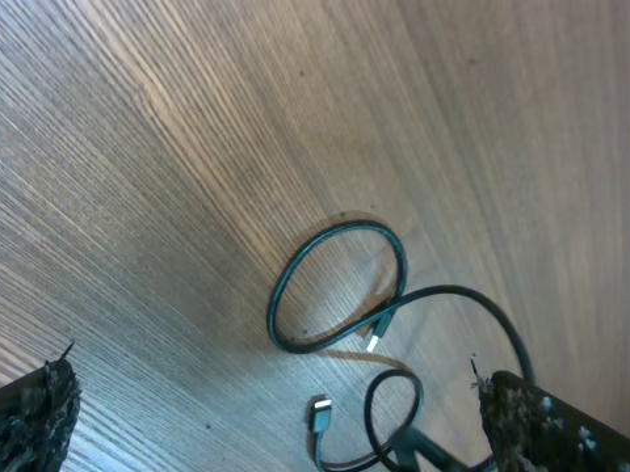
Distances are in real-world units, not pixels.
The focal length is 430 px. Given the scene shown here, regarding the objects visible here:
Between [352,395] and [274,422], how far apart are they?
6.5cm

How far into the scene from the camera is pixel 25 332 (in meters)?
0.199

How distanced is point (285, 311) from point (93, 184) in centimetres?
13.5

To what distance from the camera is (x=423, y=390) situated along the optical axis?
37.3 cm

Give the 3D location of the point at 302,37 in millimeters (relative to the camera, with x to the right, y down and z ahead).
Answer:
(-6, -96, 206)

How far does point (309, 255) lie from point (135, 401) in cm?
13.5

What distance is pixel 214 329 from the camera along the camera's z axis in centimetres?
24.9

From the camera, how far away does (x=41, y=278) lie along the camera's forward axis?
0.193m

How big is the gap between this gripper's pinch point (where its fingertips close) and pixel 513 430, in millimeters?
48

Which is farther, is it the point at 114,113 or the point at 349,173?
the point at 349,173

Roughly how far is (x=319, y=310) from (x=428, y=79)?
0.155m

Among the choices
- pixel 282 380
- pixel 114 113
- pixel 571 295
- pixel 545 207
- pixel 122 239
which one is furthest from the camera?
pixel 571 295

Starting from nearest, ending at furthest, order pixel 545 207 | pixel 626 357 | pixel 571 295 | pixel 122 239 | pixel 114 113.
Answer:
pixel 114 113, pixel 122 239, pixel 545 207, pixel 571 295, pixel 626 357

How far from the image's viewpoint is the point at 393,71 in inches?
9.31

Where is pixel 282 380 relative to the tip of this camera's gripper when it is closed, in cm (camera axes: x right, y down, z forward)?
(-1.5, 6.6, 19.6)

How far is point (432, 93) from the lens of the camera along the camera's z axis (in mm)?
255

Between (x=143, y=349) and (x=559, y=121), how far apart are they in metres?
0.319

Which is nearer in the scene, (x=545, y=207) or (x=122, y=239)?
(x=122, y=239)

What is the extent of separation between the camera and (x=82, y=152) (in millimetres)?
180

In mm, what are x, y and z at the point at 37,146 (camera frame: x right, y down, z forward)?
(-117, -38, 171)

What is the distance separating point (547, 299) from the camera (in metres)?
0.406

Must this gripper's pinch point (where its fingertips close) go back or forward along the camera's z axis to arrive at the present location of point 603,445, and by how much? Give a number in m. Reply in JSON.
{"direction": "back", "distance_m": 0.029}

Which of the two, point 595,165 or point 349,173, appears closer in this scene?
point 349,173

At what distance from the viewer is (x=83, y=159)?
0.181 meters

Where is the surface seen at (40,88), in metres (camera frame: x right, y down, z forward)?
(-0.111, -0.060, 0.164)

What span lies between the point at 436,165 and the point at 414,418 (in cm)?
23.4

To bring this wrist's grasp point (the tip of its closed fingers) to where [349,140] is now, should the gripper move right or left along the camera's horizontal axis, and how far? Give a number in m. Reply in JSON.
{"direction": "right", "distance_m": 0.026}
